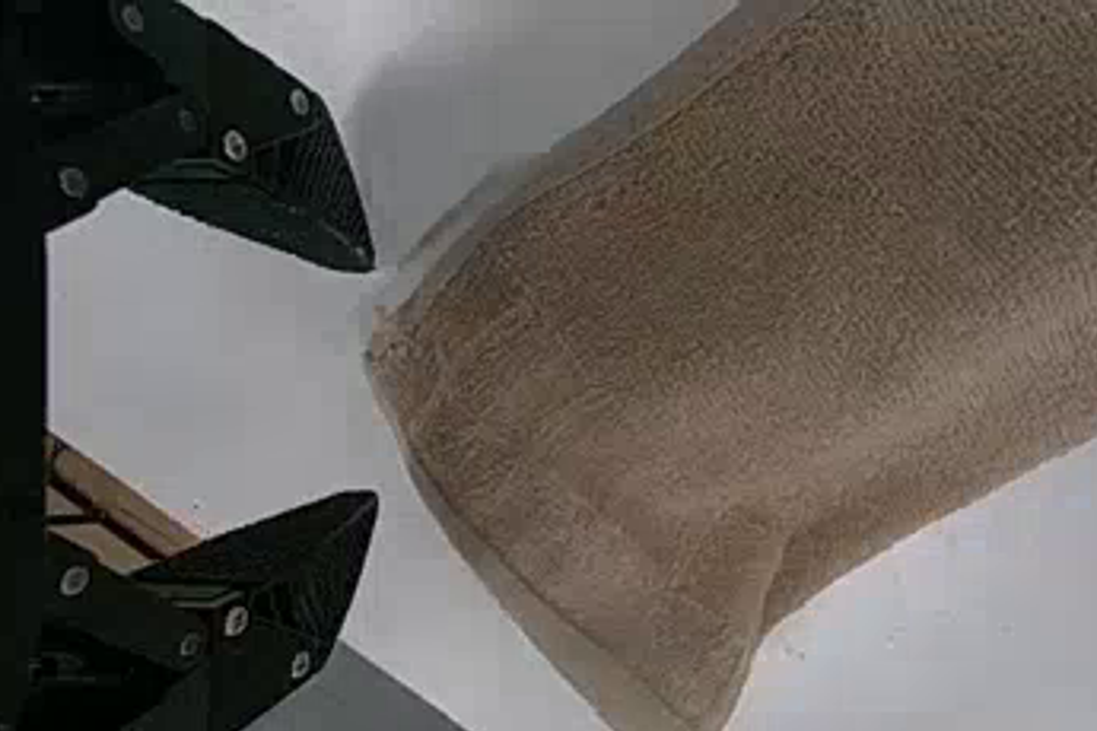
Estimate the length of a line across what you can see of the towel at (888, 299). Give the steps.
Real span ~ 14.4 cm
Endpoints: (701, 42), (1015, 474)
Apparent span = sqrt((1015 - 701)**2 + (474 - 42)**2) = 534 px
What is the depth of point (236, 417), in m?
0.227
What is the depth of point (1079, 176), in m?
0.152
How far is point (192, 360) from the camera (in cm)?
21.8
